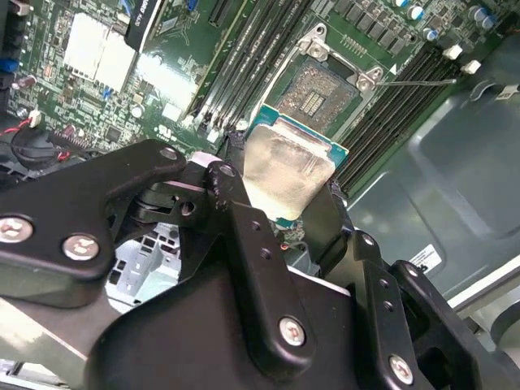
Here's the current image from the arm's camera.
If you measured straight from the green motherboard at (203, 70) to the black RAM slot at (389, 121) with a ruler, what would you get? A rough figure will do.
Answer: 16 cm
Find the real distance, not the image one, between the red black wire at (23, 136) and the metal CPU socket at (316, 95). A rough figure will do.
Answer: 25 cm
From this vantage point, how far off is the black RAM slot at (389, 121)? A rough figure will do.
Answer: 27 cm
